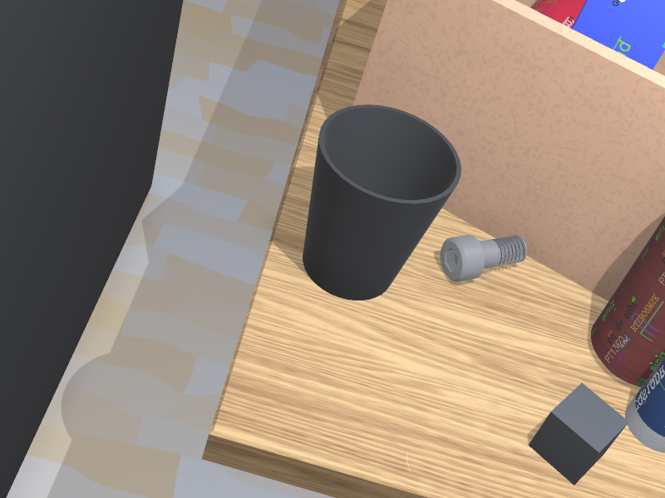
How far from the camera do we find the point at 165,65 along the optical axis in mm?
1463

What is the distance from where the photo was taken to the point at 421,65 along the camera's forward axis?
28.04 inches

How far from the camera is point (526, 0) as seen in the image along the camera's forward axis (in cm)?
102.2

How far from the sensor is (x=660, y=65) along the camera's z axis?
998 mm

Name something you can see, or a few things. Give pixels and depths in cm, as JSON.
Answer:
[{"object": "bolt", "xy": [479, 256], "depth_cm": 70.3}, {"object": "cup", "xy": [365, 222], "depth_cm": 62.0}]

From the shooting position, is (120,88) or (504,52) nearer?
(504,52)

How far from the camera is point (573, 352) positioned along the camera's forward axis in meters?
0.701

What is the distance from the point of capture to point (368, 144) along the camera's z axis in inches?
26.75

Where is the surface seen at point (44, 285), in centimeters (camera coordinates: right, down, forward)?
(-30.8, 3.9, 110.6)

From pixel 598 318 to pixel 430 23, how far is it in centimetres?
23.1

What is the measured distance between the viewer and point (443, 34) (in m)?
0.691

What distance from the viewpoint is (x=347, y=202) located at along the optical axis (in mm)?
615

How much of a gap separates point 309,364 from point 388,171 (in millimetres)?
144

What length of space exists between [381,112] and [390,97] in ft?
0.255

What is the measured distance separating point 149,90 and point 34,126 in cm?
53.0

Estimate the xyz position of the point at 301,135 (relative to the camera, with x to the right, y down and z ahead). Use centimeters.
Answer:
(-4.7, -17.0, 155.0)

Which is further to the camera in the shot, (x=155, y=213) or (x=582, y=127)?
(x=155, y=213)

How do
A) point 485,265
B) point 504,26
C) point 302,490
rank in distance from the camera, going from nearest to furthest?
point 504,26 → point 485,265 → point 302,490
